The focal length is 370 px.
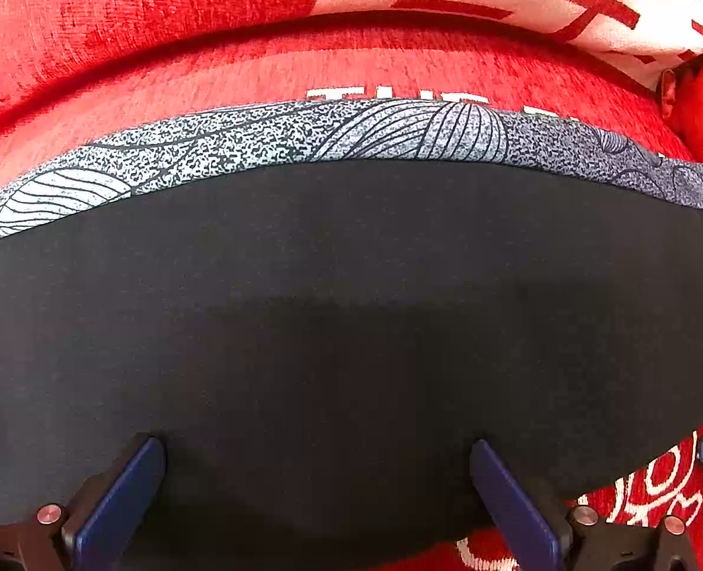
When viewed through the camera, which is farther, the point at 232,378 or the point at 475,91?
the point at 475,91

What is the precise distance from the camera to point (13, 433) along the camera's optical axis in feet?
0.30

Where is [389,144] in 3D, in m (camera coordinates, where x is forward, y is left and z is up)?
(0.141, -0.016, 0.058)

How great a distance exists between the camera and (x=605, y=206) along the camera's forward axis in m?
0.15

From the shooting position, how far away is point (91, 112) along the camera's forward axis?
0.15m

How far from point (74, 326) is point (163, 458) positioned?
2.51 inches

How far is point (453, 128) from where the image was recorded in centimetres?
14.1

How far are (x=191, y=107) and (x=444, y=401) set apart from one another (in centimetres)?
17.5

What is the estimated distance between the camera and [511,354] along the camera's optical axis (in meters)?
0.12

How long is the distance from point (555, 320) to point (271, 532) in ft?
0.42

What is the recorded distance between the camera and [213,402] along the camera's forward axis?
0.350ft

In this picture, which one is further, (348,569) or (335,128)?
(335,128)

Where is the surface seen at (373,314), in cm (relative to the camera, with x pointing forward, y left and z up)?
(12.1, -0.7, -1.0)

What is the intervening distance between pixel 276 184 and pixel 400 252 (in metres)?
0.05

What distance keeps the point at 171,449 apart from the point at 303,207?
9.7 centimetres

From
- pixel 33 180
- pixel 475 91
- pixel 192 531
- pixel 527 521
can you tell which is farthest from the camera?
pixel 475 91

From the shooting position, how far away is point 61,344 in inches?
4.23

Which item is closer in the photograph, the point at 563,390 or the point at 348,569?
the point at 348,569

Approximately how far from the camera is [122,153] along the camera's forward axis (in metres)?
0.12

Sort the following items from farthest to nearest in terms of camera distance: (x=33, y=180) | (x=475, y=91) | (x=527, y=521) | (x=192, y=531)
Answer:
(x=475, y=91) > (x=33, y=180) > (x=192, y=531) > (x=527, y=521)

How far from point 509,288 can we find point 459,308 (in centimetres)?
2.4

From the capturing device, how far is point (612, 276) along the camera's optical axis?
139 mm

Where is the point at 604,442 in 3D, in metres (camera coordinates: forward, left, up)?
(0.112, -0.105, -0.059)
